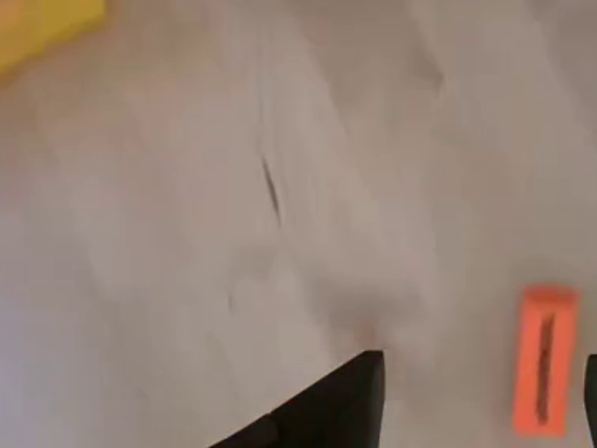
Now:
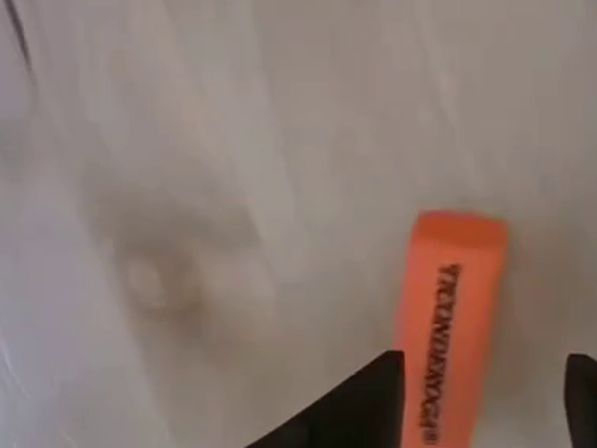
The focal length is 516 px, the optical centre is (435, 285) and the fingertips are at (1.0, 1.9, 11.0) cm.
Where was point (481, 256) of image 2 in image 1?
[566, 308]
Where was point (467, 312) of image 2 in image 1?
[560, 341]
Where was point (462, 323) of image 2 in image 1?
[558, 348]
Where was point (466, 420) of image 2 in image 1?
[563, 410]
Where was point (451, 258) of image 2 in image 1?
[548, 309]
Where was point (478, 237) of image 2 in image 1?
[563, 298]
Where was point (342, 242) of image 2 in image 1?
[476, 307]
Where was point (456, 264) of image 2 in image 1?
[552, 313]
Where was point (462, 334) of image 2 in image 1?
[558, 356]
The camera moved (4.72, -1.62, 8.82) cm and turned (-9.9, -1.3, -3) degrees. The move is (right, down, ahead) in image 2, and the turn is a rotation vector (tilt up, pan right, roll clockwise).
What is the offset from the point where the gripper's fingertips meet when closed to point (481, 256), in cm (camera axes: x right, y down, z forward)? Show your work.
Same point in image 1: (566, 308)
Lens distortion: small
Corrected for the turn = (566, 308) rotated by (9.9, 1.3, 3) degrees = (580, 226)
Disparity in x = 580 − 481 = 99 px
Pixels from centre = 580 − 435 = 145 px
Depth = (focal length × move right − pixels from centre × move ahead) ÷ disparity = (516 × 4.72 − 145 × 8.82) ÷ 99 = (2435.52 − 1278.9) ÷ 99 = 1156.62 ÷ 99 = 11.7 cm
Right of the camera = (x − centre x) × depth ÷ focal length = (481 − 435) × 11.7 ÷ 516 = 1.0 cm
Down from the camera = (y − centre y) × depth ÷ focal length = (256 − 285) × 11.7 ÷ 516 = -0.7 cm
From the fingertips = (right, down, depth) − fingertips = (1.0, -0.7, 11.7) − (1.0, 1.9, 11.0) = (0.0, -2.6, 0.7) cm
If I closed now, would that point be between the fingertips? no
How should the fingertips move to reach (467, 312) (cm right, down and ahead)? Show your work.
Same point in image 1: (560, 341)
Lens distortion: small
Corrected for the turn = (560, 341) rotated by (9.9, 1.3, 3) degrees = (571, 258)
Disparity in x = 571 − 467 = 104 px
Pixels from centre = 571 − 435 = 136 px
Depth = (focal length × move right − pixels from centre × move ahead) ÷ disparity = (516 × 4.72 − 136 × 8.82) ÷ 104 = (2435.52 − 1199.52) ÷ 104 = 1236 ÷ 104 = 11.9 cm
Right of the camera = (x − centre x) × depth ÷ focal length = (467 − 435) × 11.9 ÷ 516 = 0.7 cm
Down from the camera = (y − centre y) × depth ÷ focal length = (312 − 285) × 11.9 ÷ 516 = 0.6 cm
From the fingertips = (right, down, depth) − fingertips = (0.7, 0.6, 11.9) − (1.0, 1.9, 11.0) = (-0.3, -1.3, 0.9) cm
If I closed now, would that point be between the fingertips? maybe
